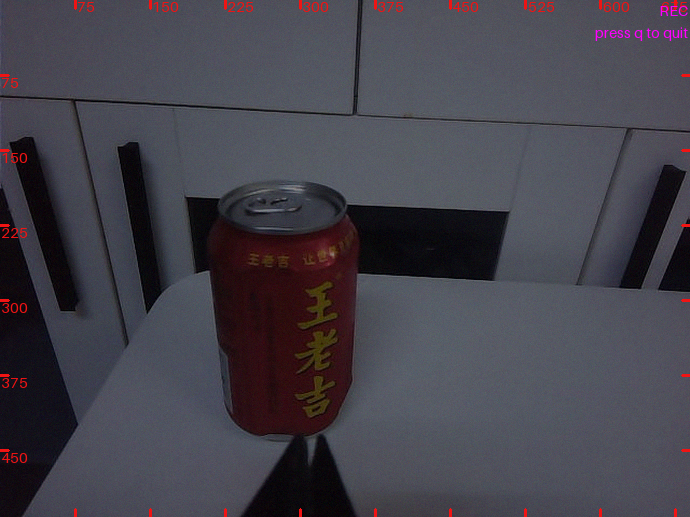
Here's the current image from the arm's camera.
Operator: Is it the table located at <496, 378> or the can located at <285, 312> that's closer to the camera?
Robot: The can
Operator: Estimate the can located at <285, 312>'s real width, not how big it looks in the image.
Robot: 0.060 metres
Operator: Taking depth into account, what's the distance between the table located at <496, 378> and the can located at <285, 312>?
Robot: 0.148 metres
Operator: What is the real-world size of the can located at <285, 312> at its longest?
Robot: 0.118 metres
